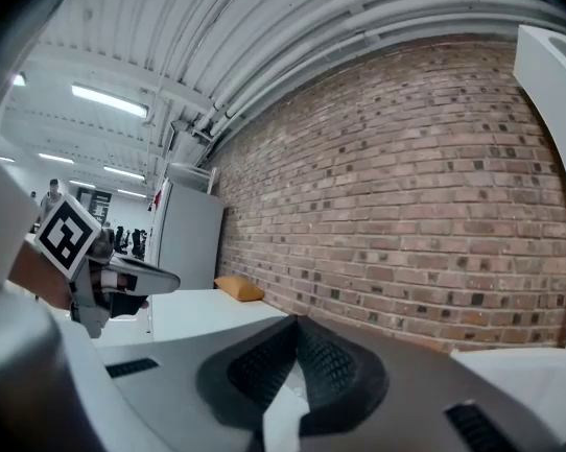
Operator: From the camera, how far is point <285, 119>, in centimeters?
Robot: 118.8 centimeters.
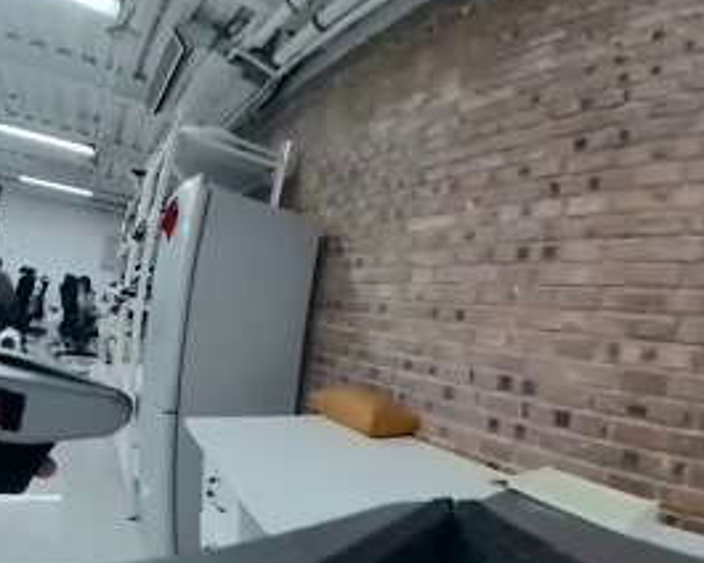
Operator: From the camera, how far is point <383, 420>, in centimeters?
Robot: 113.2 centimeters.
